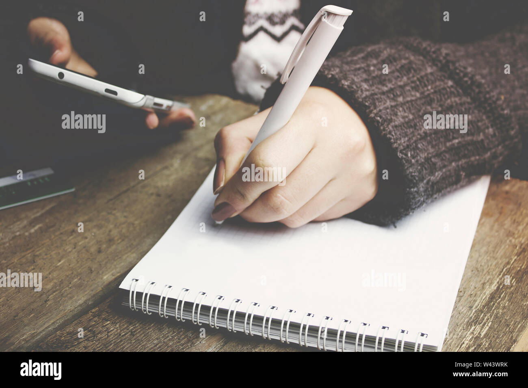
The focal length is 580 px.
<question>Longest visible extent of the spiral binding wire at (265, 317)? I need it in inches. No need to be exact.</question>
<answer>6 in end to end.</answer>
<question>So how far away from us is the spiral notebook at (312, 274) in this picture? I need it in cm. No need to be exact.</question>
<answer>It's about 31 cm away.</answer>
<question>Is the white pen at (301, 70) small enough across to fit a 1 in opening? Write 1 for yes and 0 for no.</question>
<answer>1</answer>
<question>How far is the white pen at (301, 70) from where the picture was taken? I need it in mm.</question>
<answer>Depth: 278 mm.</answer>
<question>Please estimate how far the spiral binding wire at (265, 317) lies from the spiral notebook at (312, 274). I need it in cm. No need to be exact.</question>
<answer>It comes to 4 cm.</answer>
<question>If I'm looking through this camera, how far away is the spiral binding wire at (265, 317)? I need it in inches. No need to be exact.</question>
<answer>11 in or so.</answer>
